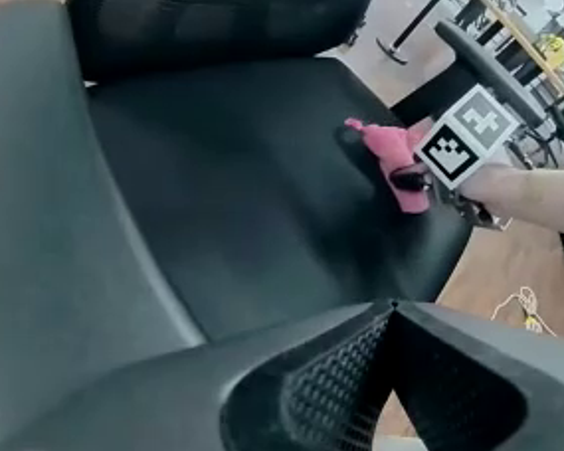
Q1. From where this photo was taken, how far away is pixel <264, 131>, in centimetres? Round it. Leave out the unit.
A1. 37

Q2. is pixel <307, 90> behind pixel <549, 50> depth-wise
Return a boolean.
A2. False

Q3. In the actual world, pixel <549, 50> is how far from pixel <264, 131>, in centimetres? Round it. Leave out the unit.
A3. 144

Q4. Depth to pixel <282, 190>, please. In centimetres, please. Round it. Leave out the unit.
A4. 34

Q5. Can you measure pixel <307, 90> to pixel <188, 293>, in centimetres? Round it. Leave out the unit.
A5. 31

